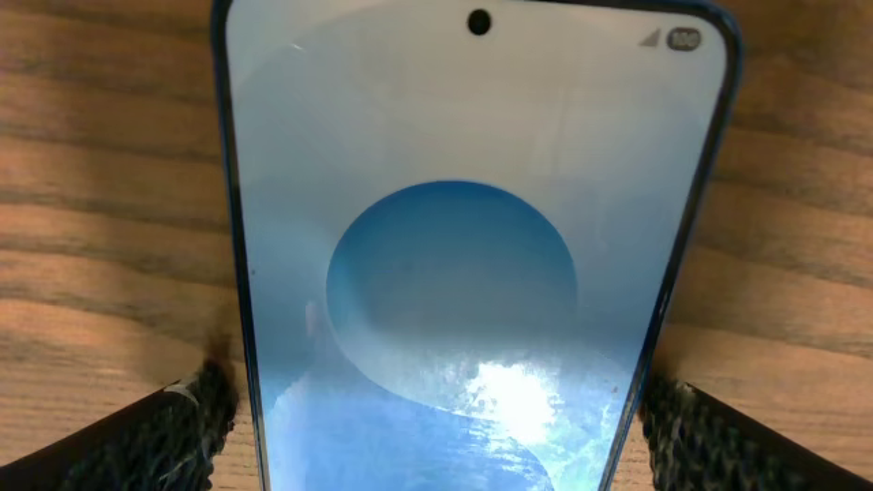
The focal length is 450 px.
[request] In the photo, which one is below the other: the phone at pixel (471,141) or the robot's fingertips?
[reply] the robot's fingertips
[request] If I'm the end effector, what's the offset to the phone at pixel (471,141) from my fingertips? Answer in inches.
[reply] 0.2 to the right, 2.2 up and 0.1 back
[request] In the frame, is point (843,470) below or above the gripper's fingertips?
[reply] below
